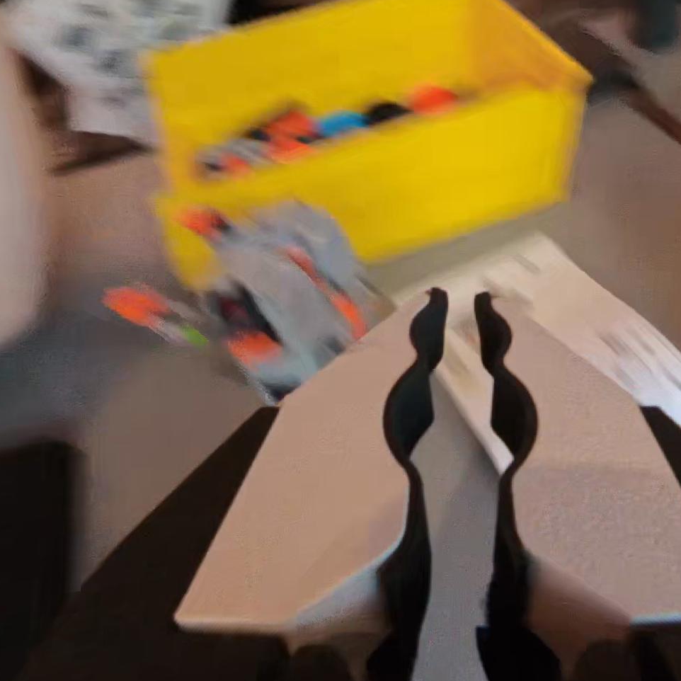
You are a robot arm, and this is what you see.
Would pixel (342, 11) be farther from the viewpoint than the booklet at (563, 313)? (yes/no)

Yes

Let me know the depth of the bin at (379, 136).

357mm

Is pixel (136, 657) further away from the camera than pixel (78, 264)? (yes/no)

No

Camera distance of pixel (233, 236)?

288mm

